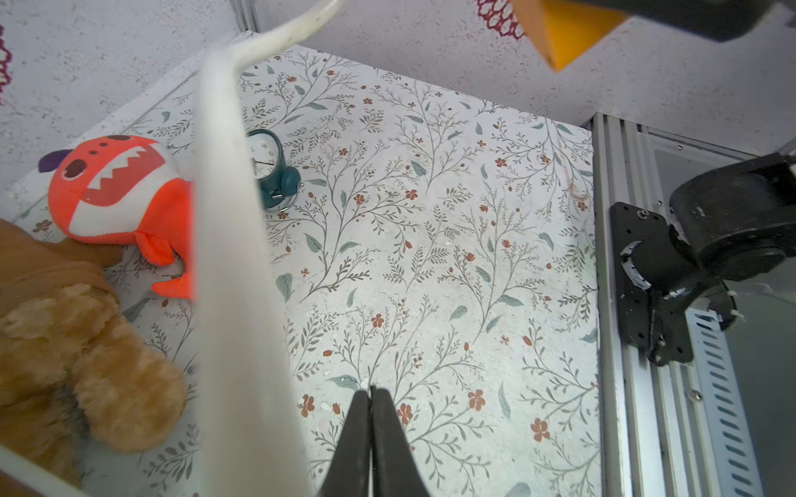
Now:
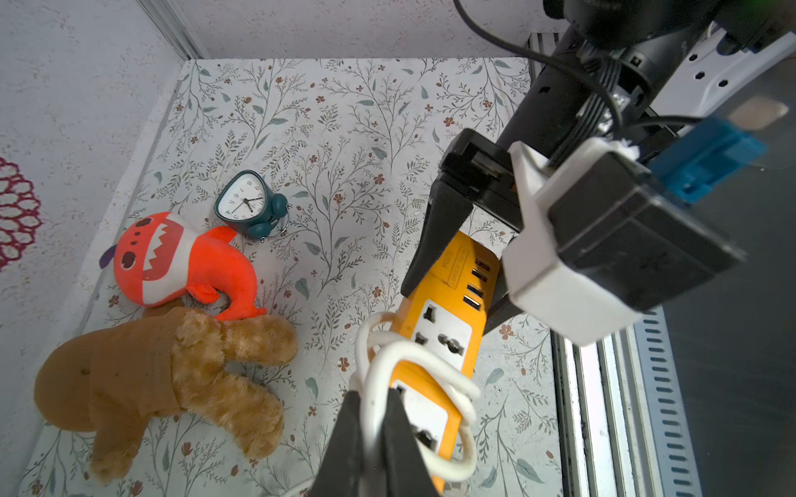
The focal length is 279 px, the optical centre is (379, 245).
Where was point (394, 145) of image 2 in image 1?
[436, 166]
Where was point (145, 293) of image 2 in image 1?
[76, 217]
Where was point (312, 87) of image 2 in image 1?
[363, 89]
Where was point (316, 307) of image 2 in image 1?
[294, 316]
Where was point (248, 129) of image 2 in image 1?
[283, 104]
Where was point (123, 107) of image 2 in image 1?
[159, 38]
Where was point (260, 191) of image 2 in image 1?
[273, 158]
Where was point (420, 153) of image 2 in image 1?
[463, 183]
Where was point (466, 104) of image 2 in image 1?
[522, 152]
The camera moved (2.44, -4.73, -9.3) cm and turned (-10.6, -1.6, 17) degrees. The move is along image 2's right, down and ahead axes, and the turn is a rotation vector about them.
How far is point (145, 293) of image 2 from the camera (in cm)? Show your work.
In image 1: (76, 217)
Lens distortion: small
With the camera's turn undone = (76, 217) rotated by (10.6, 1.6, -17) degrees = (88, 254)
Shift in x = 88 - 145 = -57 px
Pixels from centre = 88 - 379 = -291 px
Depth = (focal length * move right - pixels from centre * move ahead) / shift = (279 * 2.44 - (-291) * (-9.3)) / (-57) = (680.76 - 2706.3) / (-57) = -2025.54 / (-57) = 35.5 cm
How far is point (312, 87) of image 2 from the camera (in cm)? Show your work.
In image 1: (363, 89)
Lens distortion: small, but non-square pixels can throw off triangulation
Estimated depth ≈ 55.0 cm
